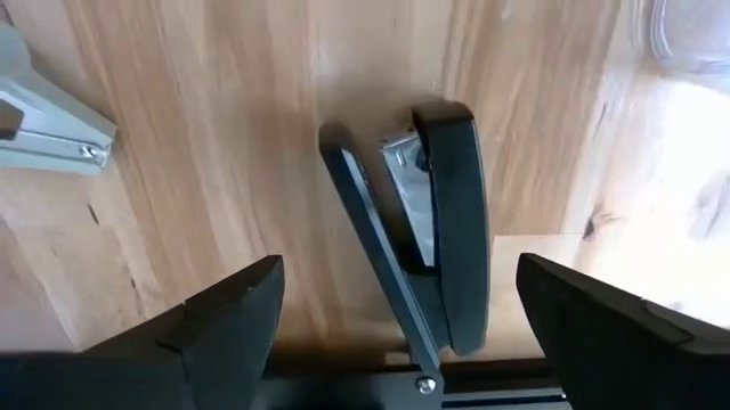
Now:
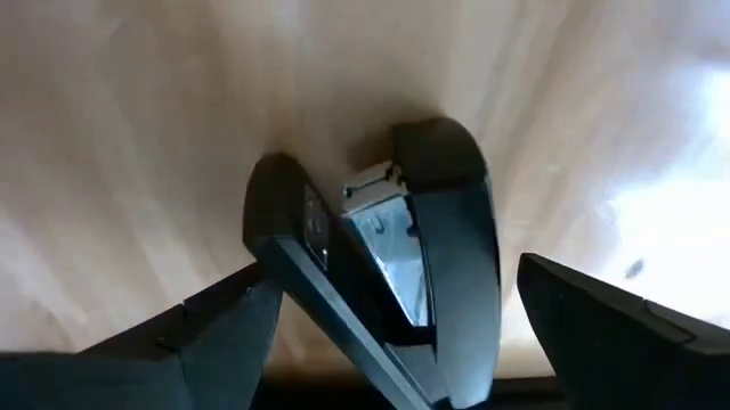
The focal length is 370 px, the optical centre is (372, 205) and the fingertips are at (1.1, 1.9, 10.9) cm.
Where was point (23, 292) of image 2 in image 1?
[118, 258]
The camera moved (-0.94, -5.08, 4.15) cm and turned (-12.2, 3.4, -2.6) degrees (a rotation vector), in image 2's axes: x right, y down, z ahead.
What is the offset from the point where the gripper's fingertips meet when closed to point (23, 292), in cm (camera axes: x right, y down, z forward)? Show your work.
Match in image 1: (118, 258)
Lens distortion: small
With the camera's turn undone = (118, 258) rotated by (12.2, -3.4, 2.6) degrees = (85, 167)
Shift in y = 167 - 292 = -125 px
Pixels from centre = 167 - 205 = -38 px
Depth = (focal length * move down - pixels from centre * move ahead) / shift = (370 * (-5.08) - (-38) * 4.15) / (-125) = (-1879.6 - (-157.7)) / (-125) = -1721.9 / (-125) = 13.8 cm
Right of the camera ≈ -13.2 cm
Down from the camera ≈ 3.3 cm
Offset = (right, down, depth) - fingertips = (-13.2, 3.3, 13.8) - (1.1, 1.9, 10.9) = (-14.3, 1.4, 2.9) cm
Is that point where the fingertips would close? no
